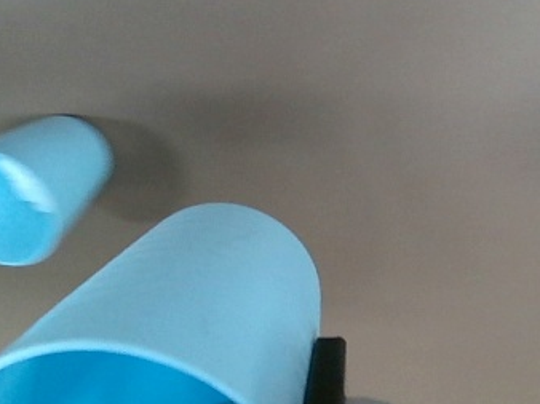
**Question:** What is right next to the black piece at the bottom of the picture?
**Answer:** A light blue cup is right next to the black piece.

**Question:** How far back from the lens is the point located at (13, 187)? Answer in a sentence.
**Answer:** The camera's distance to the point located at (13, 187) comes out to 0.421 metres.

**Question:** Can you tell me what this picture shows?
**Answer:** Two light blue cups are seen against a plain greyish-brown surface, with a small black piece beside the nearer one.

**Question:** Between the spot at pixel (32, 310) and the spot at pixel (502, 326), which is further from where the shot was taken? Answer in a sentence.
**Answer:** Looking at the spot at pixel (502, 326) and the spot at pixel (32, 310), the one further back is the spot at pixel (32, 310).

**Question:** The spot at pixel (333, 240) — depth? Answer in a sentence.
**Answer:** Measured from the camera, the spot at pixel (333, 240) is 0.431 metres away.

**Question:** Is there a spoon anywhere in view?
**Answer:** No, there is no spoon in view.

